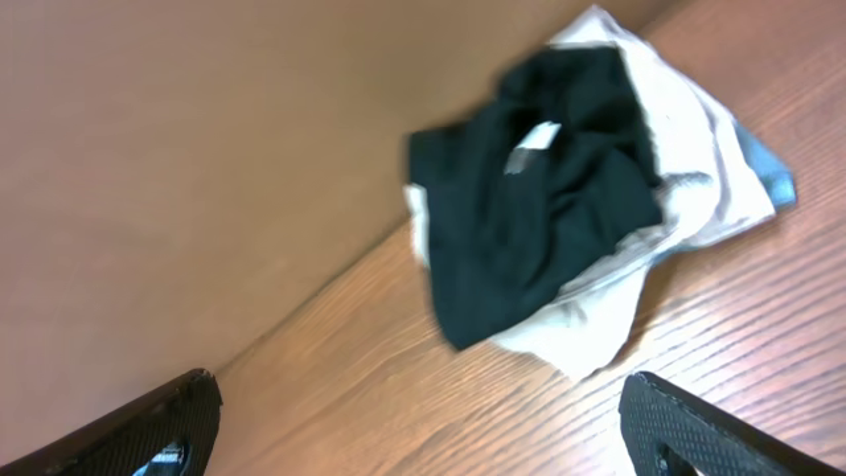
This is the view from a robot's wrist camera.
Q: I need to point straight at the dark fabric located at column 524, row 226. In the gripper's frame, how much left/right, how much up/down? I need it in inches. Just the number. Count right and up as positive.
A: [2.8, -1.8]
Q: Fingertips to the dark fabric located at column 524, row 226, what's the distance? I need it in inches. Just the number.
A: 8.6
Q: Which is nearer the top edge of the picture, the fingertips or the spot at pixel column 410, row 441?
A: the fingertips
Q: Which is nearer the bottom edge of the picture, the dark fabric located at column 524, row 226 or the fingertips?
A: the fingertips
